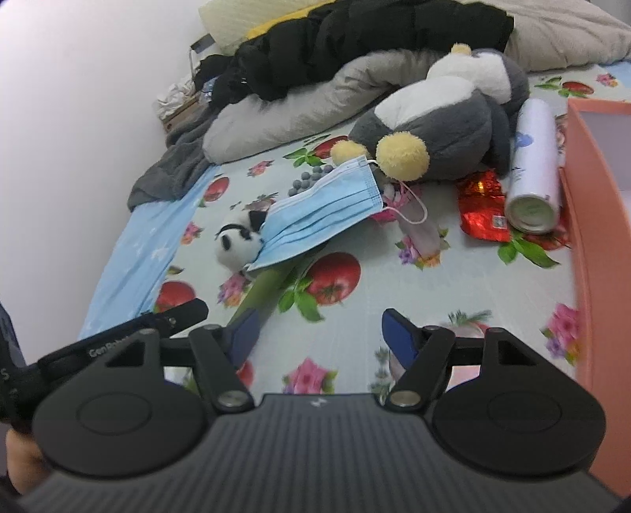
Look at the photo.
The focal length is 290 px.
Prompt: If the picture loses rows of pixels from its top, does the grey penguin plush seen at (450, 122) outlast the small panda plush seen at (239, 243)?
A) yes
B) no
Response: B)

Prompt: In a vertically flipped version of this photo, is the grey penguin plush seen at (450, 122) on the left or right?
A) right
B) left
Response: A)

